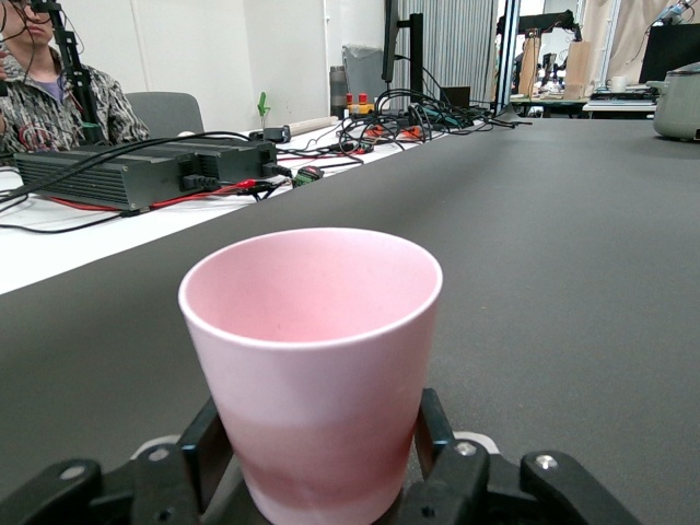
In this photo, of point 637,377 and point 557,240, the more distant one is point 557,240.
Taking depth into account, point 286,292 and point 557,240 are 30.5cm apart.
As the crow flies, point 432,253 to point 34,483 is 29.7cm.
